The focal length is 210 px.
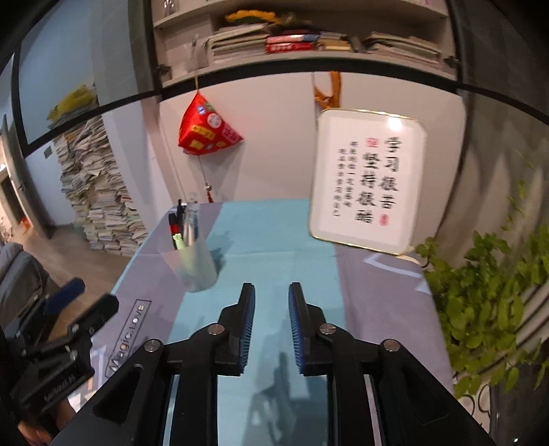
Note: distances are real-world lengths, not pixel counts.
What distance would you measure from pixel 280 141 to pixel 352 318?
54.1 cm

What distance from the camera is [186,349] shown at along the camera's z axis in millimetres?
68

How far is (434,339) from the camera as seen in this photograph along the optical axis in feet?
0.666

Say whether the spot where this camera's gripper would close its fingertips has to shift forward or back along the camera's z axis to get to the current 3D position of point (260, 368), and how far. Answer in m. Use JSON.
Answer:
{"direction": "forward", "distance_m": 0.094}

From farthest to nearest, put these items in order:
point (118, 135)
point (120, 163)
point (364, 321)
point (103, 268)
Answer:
point (103, 268) > point (120, 163) > point (118, 135) > point (364, 321)

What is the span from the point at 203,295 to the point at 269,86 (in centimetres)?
56.3

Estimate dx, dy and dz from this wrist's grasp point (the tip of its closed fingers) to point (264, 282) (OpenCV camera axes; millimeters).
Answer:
(-14, 40, 200)

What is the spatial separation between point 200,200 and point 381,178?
0.683m

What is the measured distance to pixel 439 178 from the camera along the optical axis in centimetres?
57.7

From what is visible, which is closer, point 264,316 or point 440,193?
point 264,316

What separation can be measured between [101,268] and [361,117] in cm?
167.1

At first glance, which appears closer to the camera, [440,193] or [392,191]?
[392,191]

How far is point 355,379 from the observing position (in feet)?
0.164

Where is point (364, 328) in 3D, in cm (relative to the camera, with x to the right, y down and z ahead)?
(12.3, 12.7, 24.5)

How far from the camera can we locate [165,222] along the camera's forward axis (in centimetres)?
49.9

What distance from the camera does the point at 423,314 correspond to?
0.781 feet

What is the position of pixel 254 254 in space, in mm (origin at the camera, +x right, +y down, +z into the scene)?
(-34, 36, 382)

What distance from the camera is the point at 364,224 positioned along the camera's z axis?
343 mm

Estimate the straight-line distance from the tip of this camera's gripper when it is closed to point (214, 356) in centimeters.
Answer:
6.9

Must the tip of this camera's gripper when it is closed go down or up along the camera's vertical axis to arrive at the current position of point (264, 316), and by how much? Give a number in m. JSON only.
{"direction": "down", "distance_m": 0.079}

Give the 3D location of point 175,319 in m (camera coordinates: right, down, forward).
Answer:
(-0.152, 0.133, 0.286)

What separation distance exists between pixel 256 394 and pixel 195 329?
5.11 inches

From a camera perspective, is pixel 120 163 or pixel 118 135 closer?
pixel 118 135

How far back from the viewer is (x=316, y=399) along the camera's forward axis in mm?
184

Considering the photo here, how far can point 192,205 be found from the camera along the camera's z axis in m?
0.272

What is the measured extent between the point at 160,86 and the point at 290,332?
80.2cm

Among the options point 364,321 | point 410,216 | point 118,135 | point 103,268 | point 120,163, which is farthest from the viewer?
point 103,268
